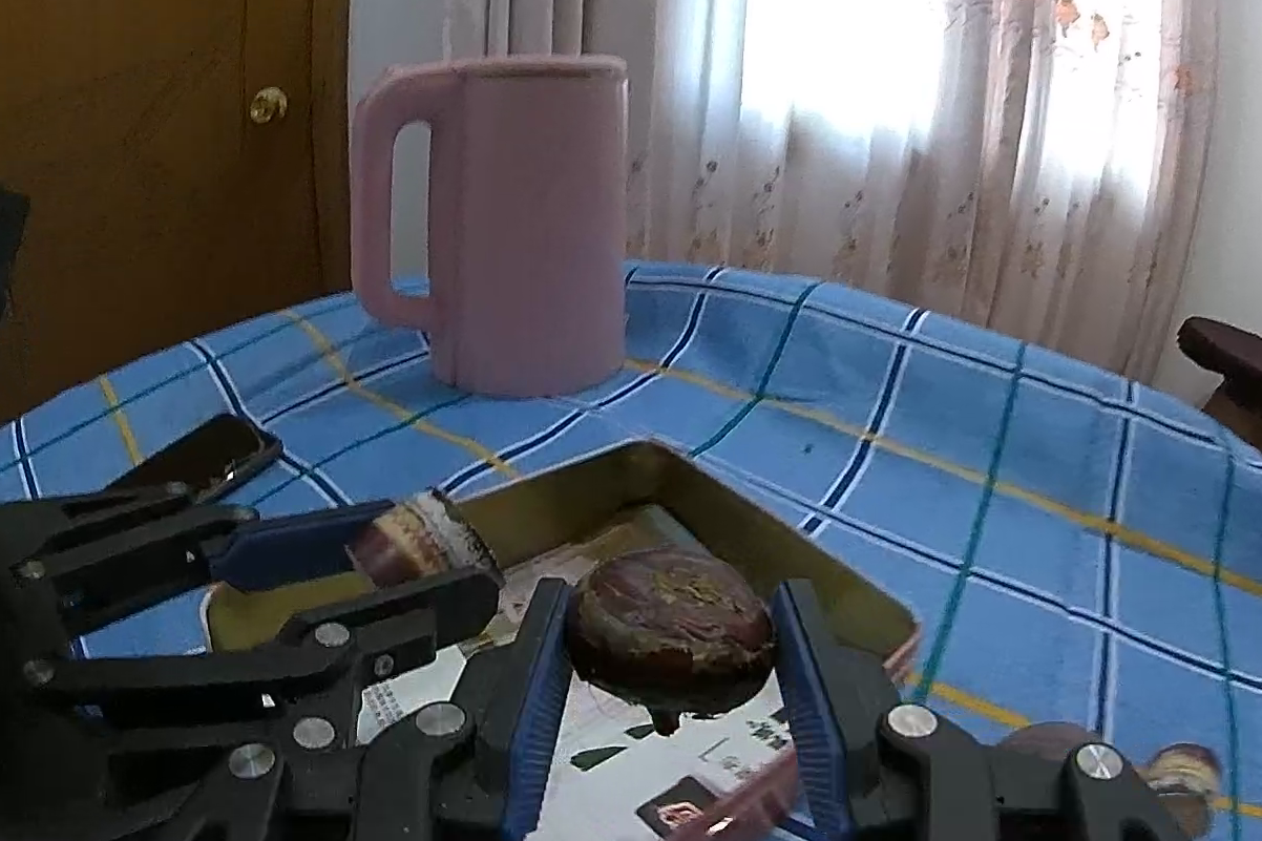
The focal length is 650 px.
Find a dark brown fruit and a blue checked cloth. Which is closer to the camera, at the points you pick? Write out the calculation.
Dark brown fruit: pixel (670, 633), depth ≈ 9.9 cm
Blue checked cloth: pixel (1095, 558), depth ≈ 28.2 cm
Comparison: 9.9 < 28.2
Answer: dark brown fruit
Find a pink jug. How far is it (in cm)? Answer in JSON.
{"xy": [524, 307], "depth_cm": 38.7}
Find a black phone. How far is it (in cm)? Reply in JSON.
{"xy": [221, 453], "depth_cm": 30.8}
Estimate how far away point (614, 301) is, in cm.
42.6
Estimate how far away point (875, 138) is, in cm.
113.3
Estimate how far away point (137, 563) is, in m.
0.11
